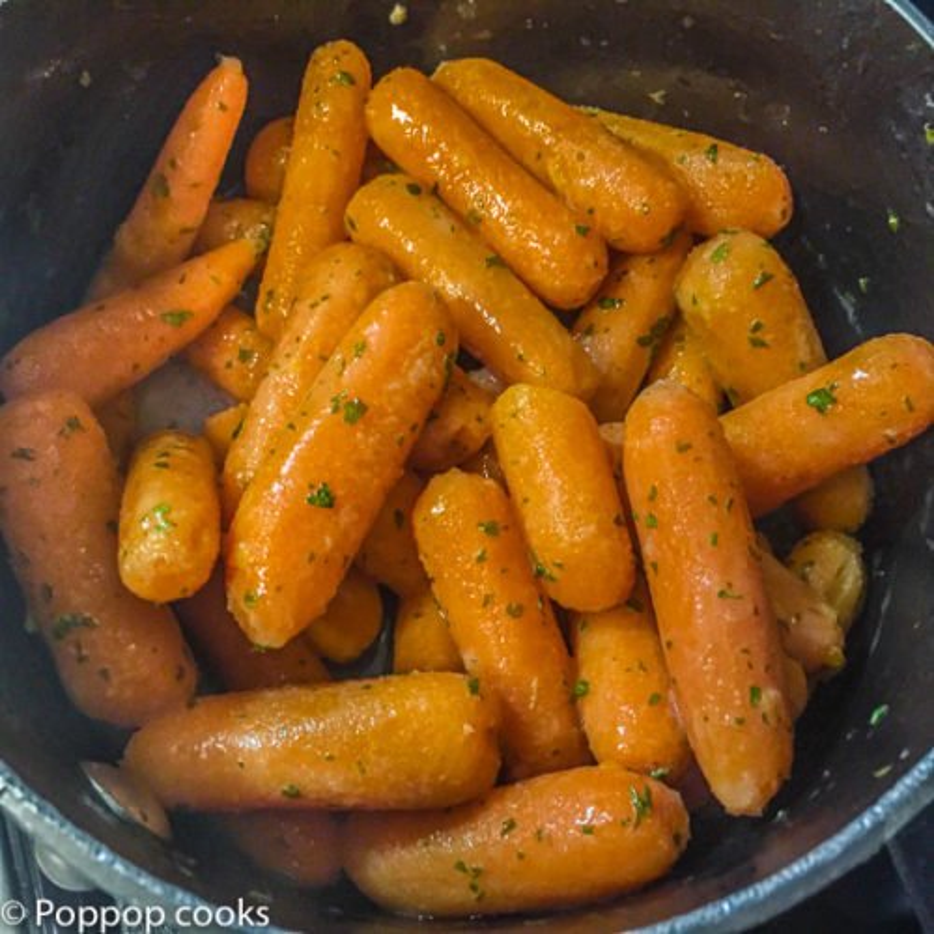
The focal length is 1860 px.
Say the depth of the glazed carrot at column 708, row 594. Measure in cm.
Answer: Depth: 25.1 cm.
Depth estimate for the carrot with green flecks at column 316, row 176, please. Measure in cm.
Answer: 29.3 cm, roughly.
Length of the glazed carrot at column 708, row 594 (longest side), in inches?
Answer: 2.3 in end to end.
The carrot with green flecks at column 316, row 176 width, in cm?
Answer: roughly 1.2 cm
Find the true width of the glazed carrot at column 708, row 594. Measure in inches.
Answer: About 0.6 in across.
